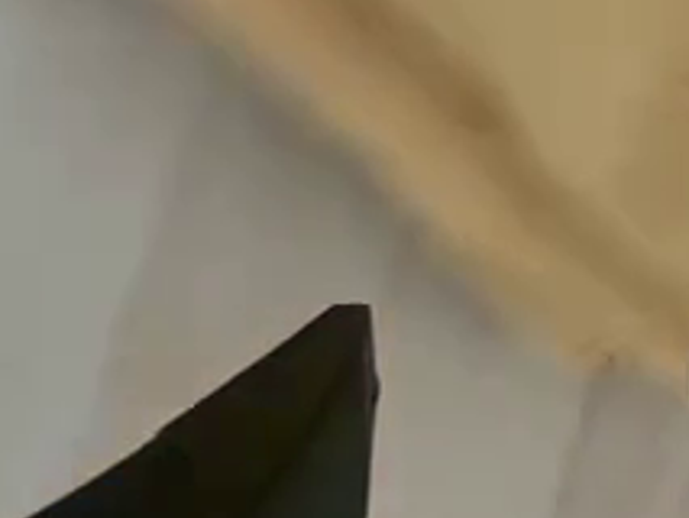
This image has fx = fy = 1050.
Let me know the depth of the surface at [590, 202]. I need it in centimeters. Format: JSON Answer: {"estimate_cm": 16}
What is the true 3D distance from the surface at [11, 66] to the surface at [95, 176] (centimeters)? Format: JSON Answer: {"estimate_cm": 2}
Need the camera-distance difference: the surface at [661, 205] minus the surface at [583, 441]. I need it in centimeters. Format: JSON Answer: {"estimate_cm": -5}
